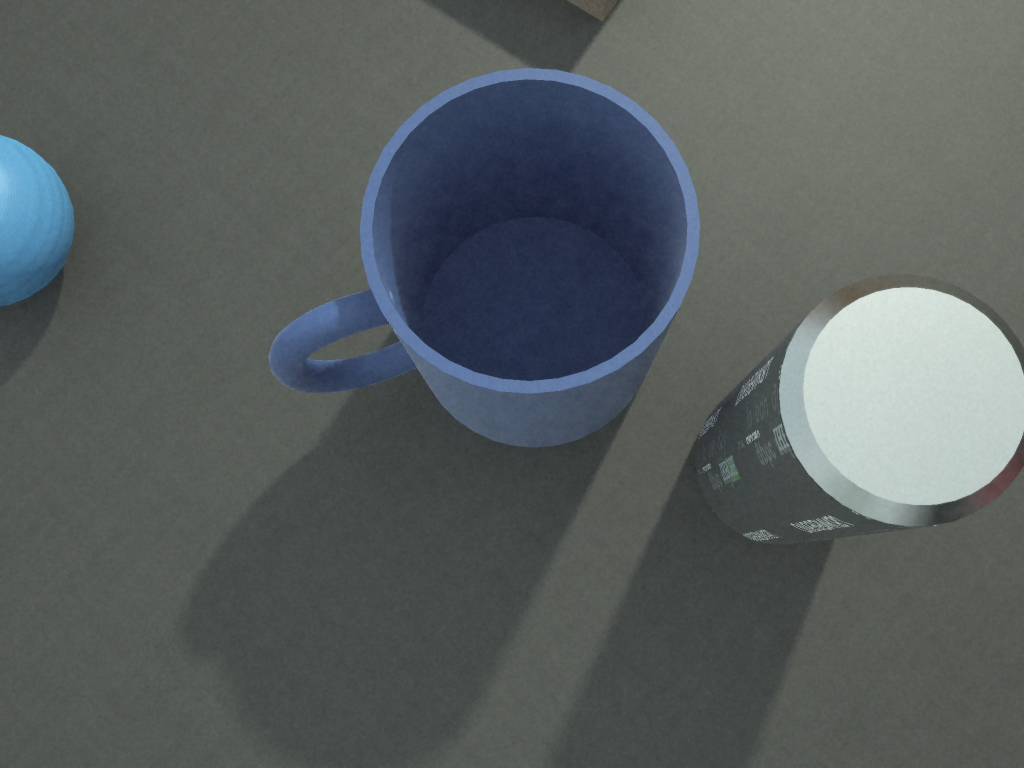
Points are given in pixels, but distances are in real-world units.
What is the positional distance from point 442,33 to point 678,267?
0.162 metres

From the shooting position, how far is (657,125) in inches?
10.04

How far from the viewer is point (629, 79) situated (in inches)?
14.56

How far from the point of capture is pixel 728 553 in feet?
1.112

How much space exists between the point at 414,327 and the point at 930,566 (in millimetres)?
183

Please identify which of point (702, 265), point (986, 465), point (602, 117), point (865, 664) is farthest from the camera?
point (702, 265)

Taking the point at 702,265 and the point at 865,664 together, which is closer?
the point at 865,664

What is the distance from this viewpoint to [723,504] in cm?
31.4

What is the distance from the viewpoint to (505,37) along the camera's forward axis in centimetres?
37.4

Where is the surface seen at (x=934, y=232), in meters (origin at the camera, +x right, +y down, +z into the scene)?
(0.144, -0.052, 0.356)

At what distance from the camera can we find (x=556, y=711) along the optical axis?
1.088 feet

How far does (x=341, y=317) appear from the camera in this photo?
10.34 inches

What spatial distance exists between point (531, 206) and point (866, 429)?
166 mm

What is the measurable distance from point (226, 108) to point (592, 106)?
0.544 feet

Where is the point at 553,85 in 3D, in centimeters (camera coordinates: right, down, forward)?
(1.0, -7.5, 26.0)

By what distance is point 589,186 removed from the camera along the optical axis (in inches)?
12.51

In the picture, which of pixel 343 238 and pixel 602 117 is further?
pixel 343 238
